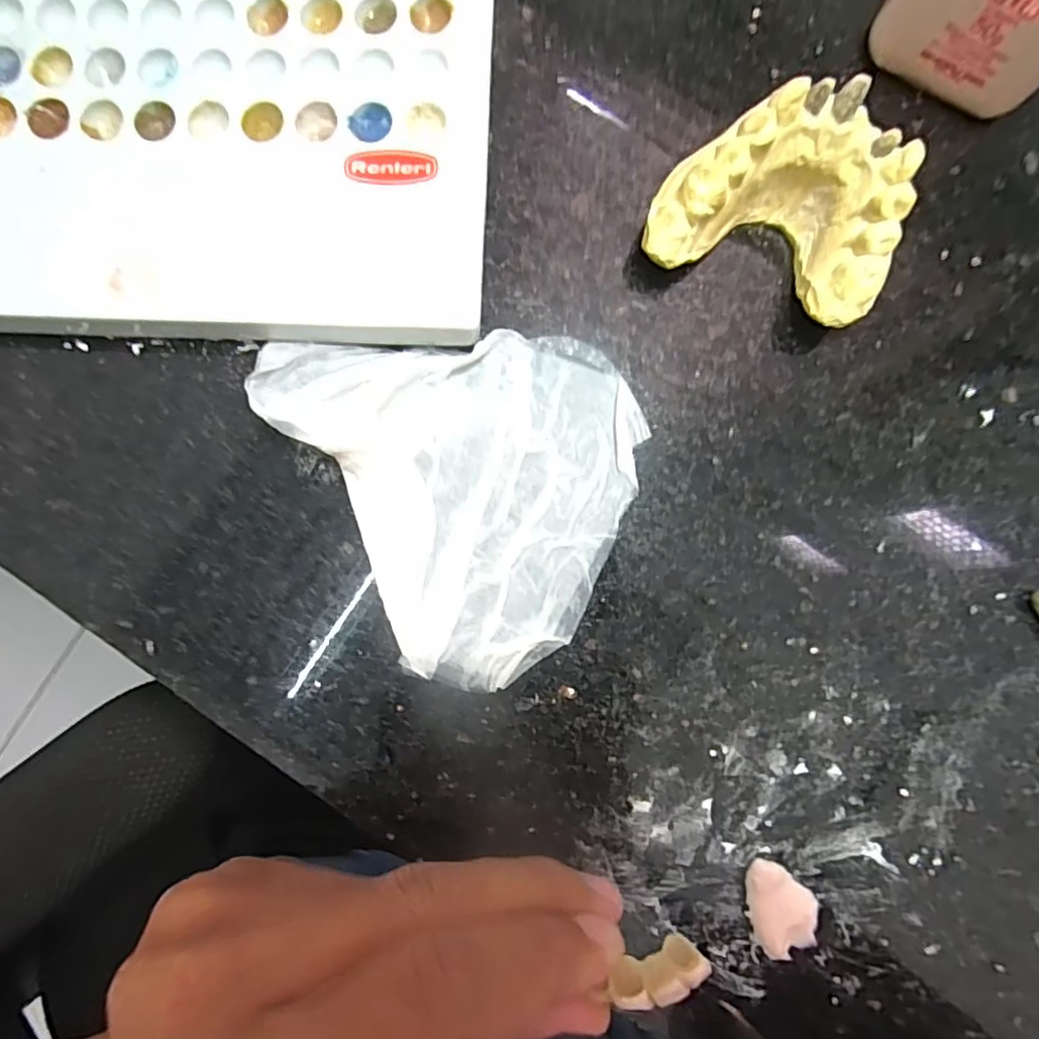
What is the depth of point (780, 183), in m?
0.124
